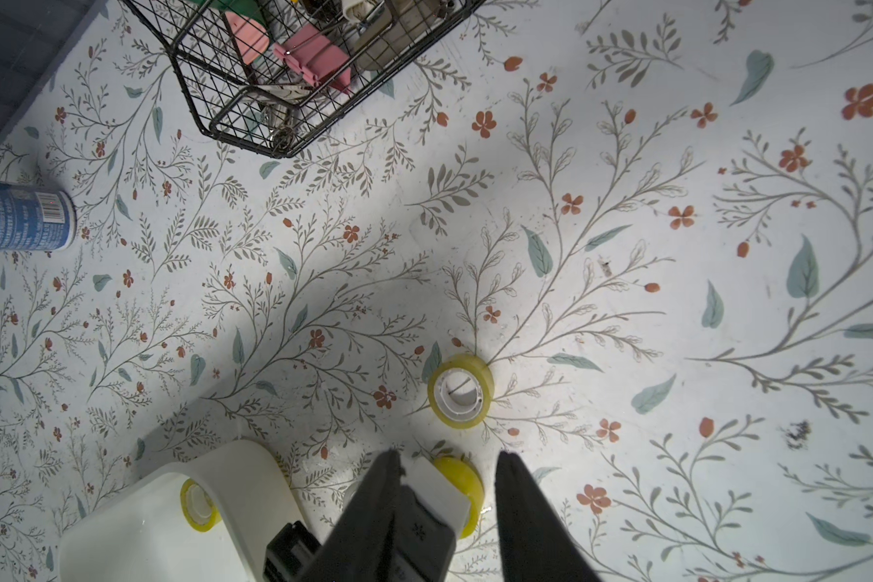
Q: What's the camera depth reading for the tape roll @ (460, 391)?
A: Approximately 24.8 centimetres
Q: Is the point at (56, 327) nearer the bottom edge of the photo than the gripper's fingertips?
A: No
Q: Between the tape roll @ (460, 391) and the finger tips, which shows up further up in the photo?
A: The tape roll @ (460, 391)
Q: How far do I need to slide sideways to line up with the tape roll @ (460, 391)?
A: Right: 0.5 centimetres
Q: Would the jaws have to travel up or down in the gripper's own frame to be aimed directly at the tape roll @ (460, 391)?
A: Down
